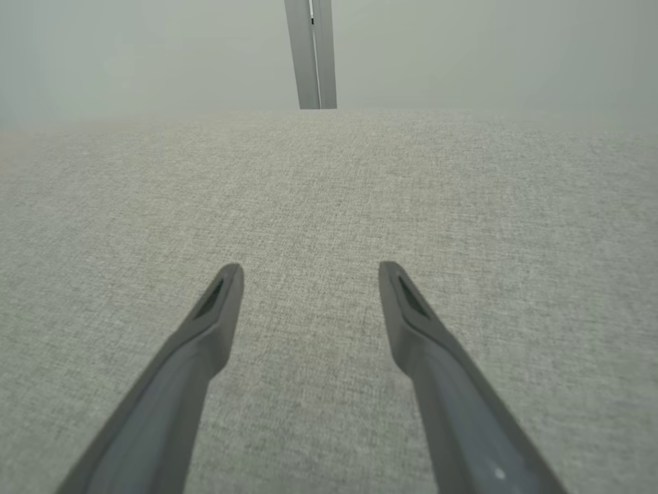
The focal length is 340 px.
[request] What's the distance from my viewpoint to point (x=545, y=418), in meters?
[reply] I'd estimate 0.10 meters.
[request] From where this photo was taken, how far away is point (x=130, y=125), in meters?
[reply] Around 0.33 meters.
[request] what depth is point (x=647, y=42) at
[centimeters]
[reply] Approximately 45 centimeters.
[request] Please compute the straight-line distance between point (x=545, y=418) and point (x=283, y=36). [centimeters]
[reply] I'd say 62 centimeters.
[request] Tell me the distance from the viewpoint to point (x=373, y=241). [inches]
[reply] It's about 6 inches away.
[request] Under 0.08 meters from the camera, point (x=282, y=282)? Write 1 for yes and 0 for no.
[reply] 0
